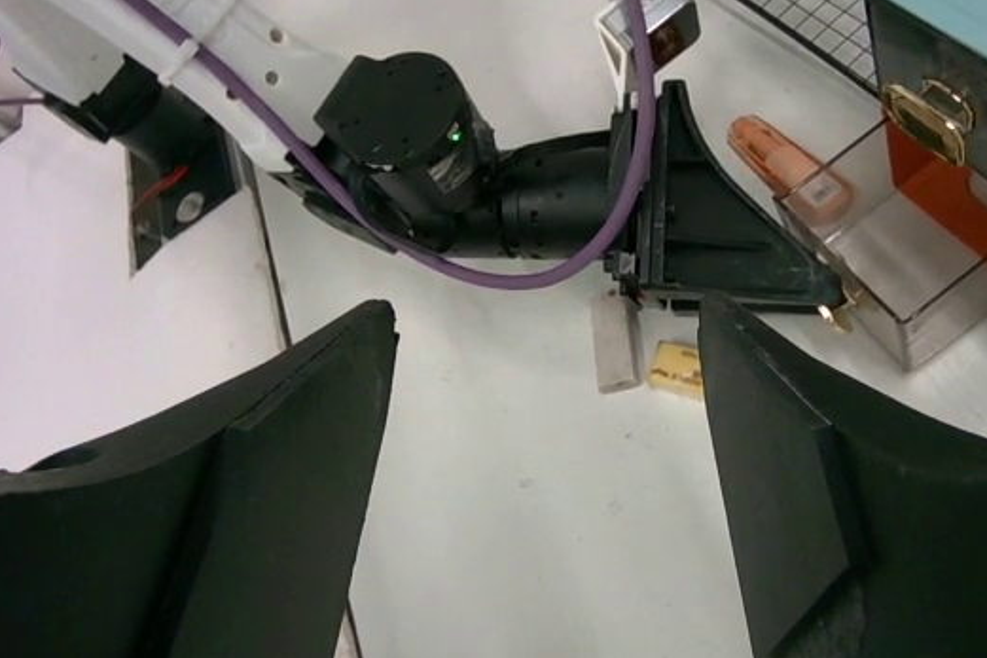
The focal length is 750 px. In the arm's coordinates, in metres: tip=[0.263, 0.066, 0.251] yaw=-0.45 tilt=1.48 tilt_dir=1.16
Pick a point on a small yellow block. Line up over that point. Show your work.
Small yellow block: at (675, 368)
Spot straight below the gripper: (758, 538)
Offset right in the image ≈ -0.028 m
Offset up in the image ≈ 0.080 m
Image right, in the arm's axes = (cos(yaw), sin(yaw)) = (cos(-0.45), sin(-0.45)) = (0.900, -0.435)
Image up, in the arm's axes = (-sin(yaw), cos(yaw)) = (0.435, 0.900)
Move = offset right * image right + offset up * image up = -0.028 * (0.900, -0.435) + 0.080 * (0.435, 0.900) = (0.010, 0.084) m
New position = tip + move = (0.263, 0.066) + (0.010, 0.084) = (0.273, 0.150) m
Length of the move = sqrt(0.010^2 + 0.084^2) = 0.085 m
Already lined up (within 0.02 m)? 0.085 >= 0.02, so no
